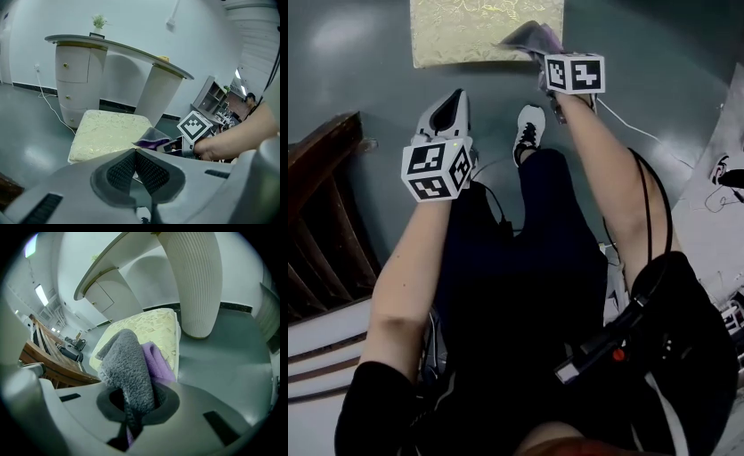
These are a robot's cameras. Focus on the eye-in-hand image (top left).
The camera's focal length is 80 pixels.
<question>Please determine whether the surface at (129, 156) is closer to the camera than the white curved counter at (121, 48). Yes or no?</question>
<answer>yes</answer>
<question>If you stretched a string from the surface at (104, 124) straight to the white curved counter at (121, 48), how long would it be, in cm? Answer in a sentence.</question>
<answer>Taking depth into account, the surface at (104, 124) and the white curved counter at (121, 48) are 40.2 cm apart.</answer>
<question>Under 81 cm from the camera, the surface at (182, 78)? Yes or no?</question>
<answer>yes</answer>
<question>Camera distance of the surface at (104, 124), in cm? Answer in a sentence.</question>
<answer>From the lens, the surface at (104, 124) is about 29.9 cm away.</answer>
